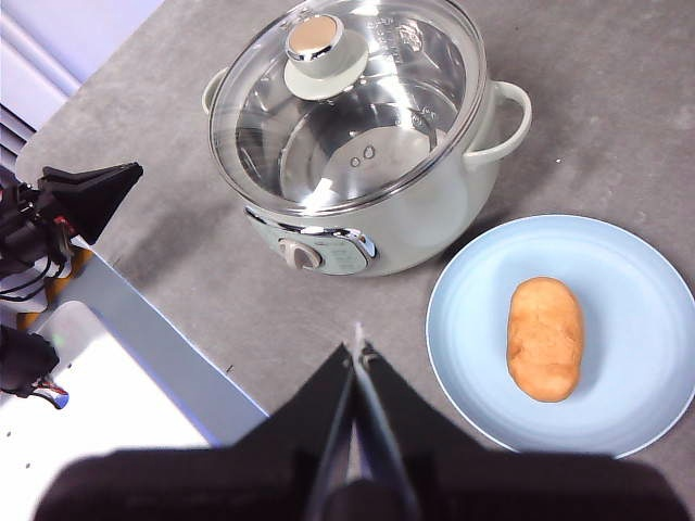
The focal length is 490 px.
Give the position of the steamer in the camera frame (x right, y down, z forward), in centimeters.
(6.3, -3.4, 38.9)
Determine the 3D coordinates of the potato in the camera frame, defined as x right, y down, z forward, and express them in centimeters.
(13.5, 5.6, 34.9)
